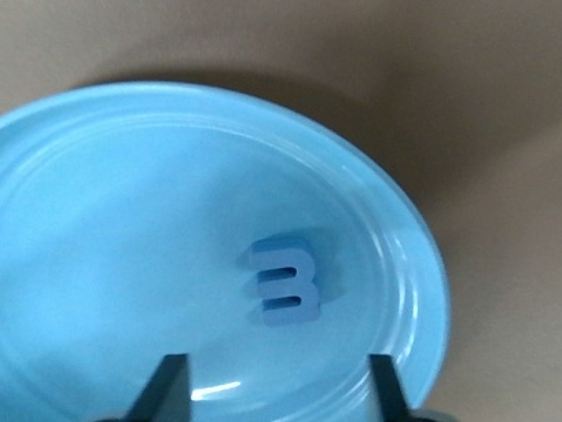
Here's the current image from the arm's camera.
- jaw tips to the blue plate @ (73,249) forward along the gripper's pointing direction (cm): 3.5
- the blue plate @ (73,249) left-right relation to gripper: left
